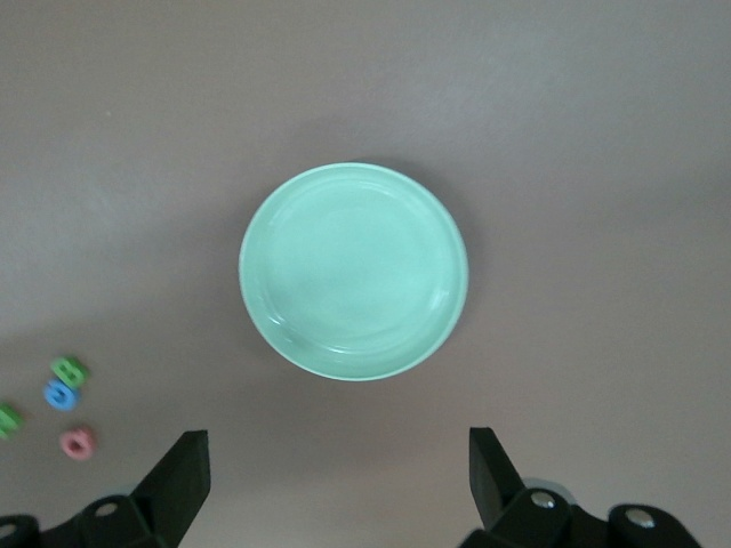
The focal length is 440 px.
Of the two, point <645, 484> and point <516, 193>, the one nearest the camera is point <516, 193>.
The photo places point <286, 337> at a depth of four hundred thirteen millimetres.
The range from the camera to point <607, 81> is three hundred fifty-four millimetres.
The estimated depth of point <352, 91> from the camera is three hundred sixty-nine millimetres.
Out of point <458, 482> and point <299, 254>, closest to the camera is point <299, 254>.
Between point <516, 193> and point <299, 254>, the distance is one hundred ninety-nine millimetres.
